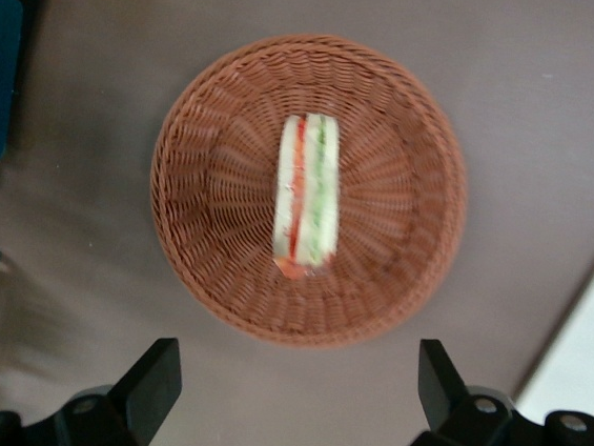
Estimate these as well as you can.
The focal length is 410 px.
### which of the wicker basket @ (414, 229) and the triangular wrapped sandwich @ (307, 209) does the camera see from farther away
wicker basket

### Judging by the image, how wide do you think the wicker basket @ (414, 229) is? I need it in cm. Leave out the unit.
29

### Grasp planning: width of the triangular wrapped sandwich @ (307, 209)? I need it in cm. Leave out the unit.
5

